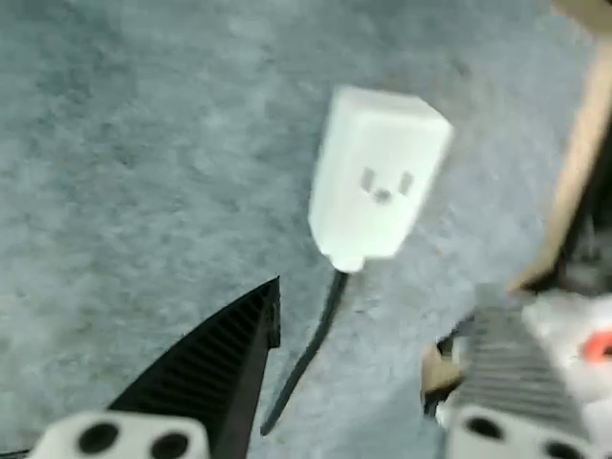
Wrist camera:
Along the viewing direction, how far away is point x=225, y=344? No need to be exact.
About 0.10 m
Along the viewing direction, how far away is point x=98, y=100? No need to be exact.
About 0.11 m
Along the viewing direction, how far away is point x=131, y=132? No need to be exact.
About 0.12 m
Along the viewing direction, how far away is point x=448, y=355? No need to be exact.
About 0.21 m
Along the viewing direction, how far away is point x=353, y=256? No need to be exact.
About 0.14 m
